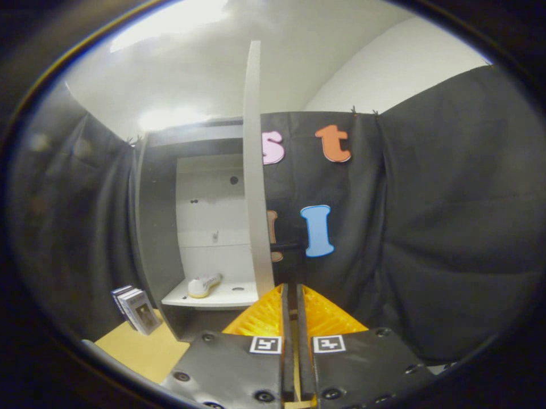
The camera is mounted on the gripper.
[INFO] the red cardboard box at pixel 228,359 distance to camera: not found
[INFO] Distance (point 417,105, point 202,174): 120.9 cm
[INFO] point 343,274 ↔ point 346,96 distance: 169.4 cm
